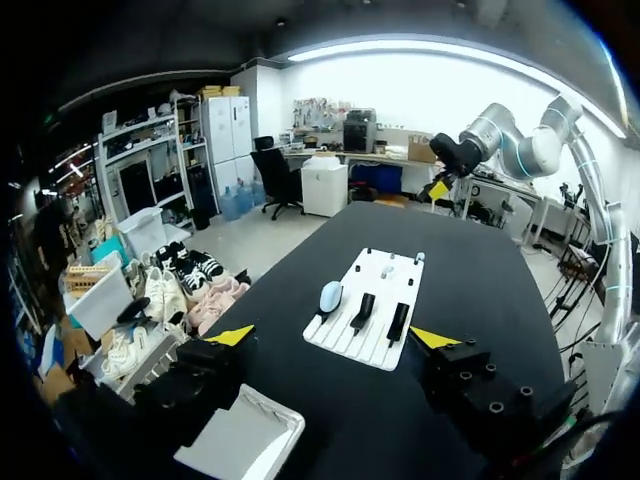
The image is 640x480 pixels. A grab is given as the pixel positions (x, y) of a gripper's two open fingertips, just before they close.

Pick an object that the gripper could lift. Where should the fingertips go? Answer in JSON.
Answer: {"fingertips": [[384, 326], [408, 332]]}

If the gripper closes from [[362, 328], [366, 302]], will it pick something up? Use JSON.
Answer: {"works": false, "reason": "finger_hits_object"}

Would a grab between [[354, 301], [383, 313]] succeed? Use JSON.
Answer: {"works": true}

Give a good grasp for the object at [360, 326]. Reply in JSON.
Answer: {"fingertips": [[351, 315], [374, 322]]}

